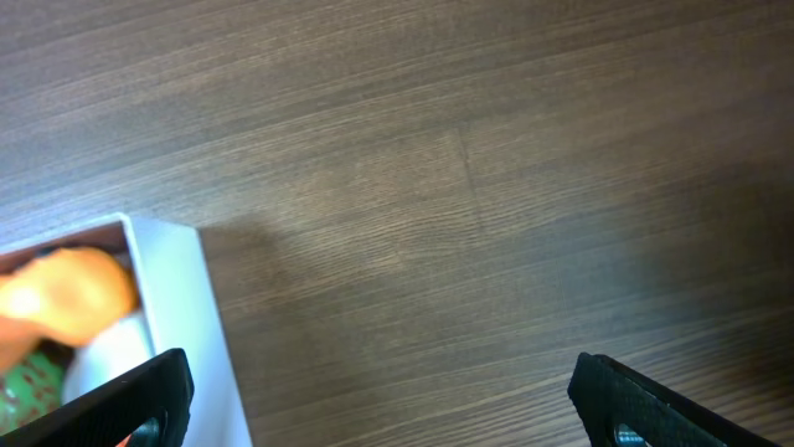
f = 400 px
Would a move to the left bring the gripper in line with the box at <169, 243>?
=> yes
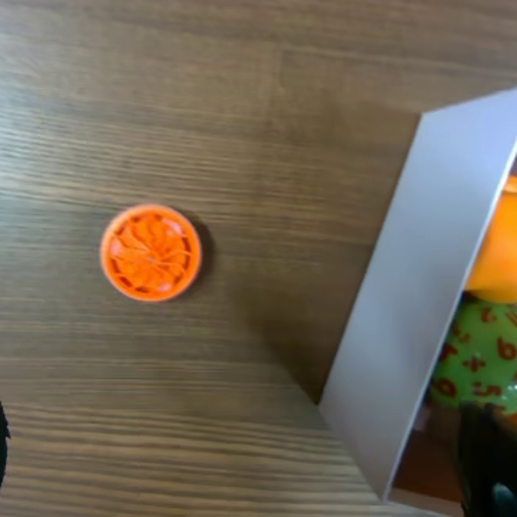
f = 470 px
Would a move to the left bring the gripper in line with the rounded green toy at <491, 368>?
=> no
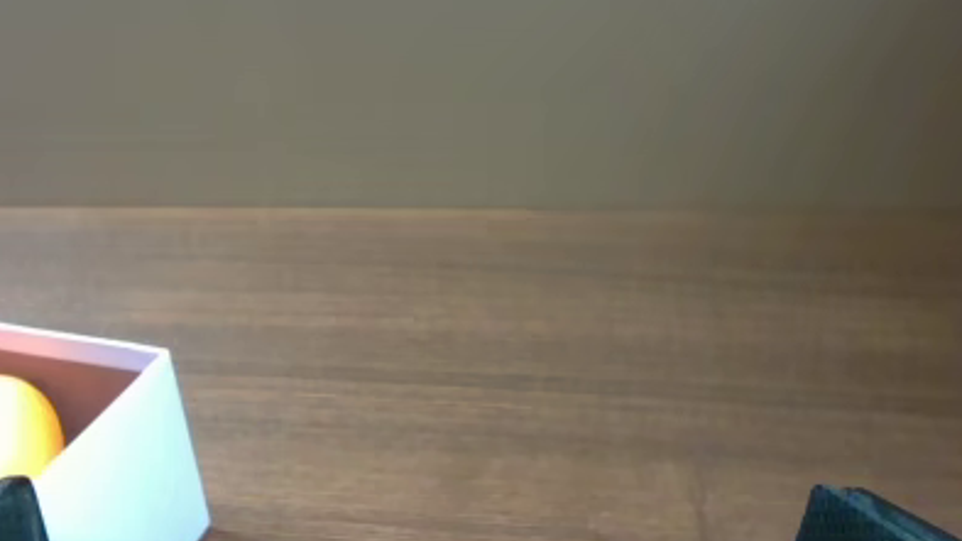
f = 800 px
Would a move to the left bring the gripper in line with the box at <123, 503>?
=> yes
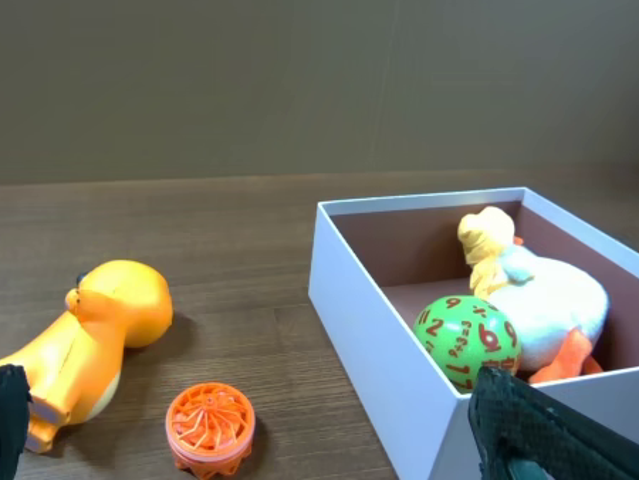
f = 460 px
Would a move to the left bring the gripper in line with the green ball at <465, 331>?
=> no
